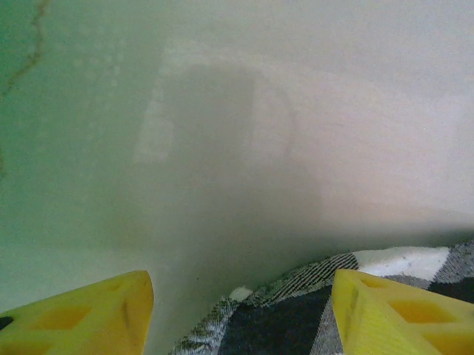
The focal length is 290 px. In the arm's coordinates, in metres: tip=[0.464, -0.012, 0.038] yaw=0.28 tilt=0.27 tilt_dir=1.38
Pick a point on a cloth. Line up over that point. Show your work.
Cloth: at (286, 317)
Where the gripper would land: (236, 261)
Offset right in the image ≈ 0.016 m
Offset up in the image ≈ -0.019 m
Image right, in the arm's axes = (cos(yaw), sin(yaw)) = (cos(0.28), sin(0.28)) = (0.961, 0.276)
Image up, in the arm's axes = (-sin(yaw), cos(yaw)) = (-0.276, 0.961)
Move = offset right × image right + offset up × image up = 0.016 × (0.961, 0.276) + (-0.019) × (-0.276, 0.961) = (0.021, -0.014) m
New position = tip + move = (0.464, -0.012) + (0.021, -0.014) = (0.485, -0.026) m
Distance to move = √(0.021² + (-0.014)²) = 0.025 m
Lined up before the move (within 0.02 m)? 0.025 ≥ 0.02, so no
